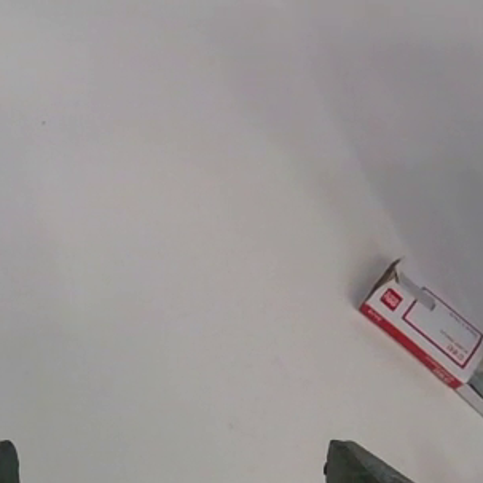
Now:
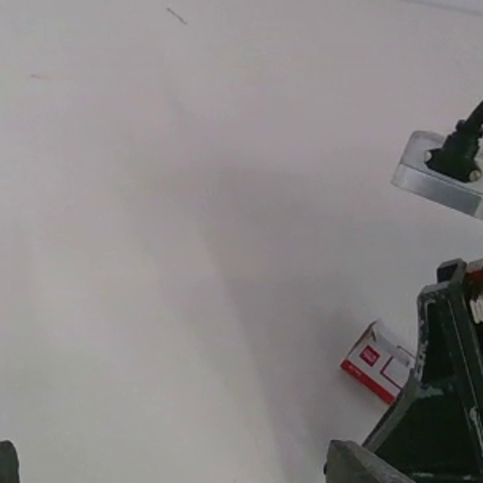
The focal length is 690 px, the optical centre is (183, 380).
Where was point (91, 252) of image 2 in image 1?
[72, 177]
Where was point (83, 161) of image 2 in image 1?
[62, 70]
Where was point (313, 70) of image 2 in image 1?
out of view
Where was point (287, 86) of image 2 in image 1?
out of view
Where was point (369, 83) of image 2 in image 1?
out of view
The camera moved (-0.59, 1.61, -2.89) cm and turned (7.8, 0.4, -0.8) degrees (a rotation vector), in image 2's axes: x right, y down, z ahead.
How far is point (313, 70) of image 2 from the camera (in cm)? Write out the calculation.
In image 1: out of view, so can't triangulate
Estimated depth ≈ 56.7 cm
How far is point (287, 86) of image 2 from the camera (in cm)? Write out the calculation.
In image 1: out of view, so can't triangulate
Estimated depth ≈ 54.3 cm
